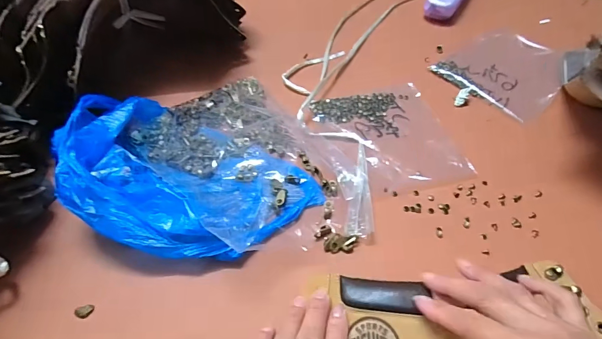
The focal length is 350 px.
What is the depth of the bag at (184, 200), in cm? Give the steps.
Edges: (54, 133), (276, 233)
Physical size ≈ 22.9 cm
Size in the image = sqrt((276 - 54)^2 + (233 - 133)^2) = 243 px
Distance = focal length * physical size / size in the image = 350 * 22.9 / 243 = 33.0 cm
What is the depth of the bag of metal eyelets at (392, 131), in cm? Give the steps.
Edges: (309, 106), (476, 174)
Physical size ≈ 20.3 cm
Size in the image = sqrt((476 - 309)^2 + (174 - 106)^2) = 180 px
Distance = focal length * physical size / size in the image = 350 * 20.3 / 180 = 39.5 cm
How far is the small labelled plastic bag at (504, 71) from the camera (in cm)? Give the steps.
Edges: (449, 55), (546, 107)
Physical size ≈ 14.2 cm
Size in the image = sqrt((546 - 449)^2 + (107 - 55)^2) = 110 px
Distance = focal length * physical size / size in the image = 350 * 14.2 / 110 = 45.2 cm
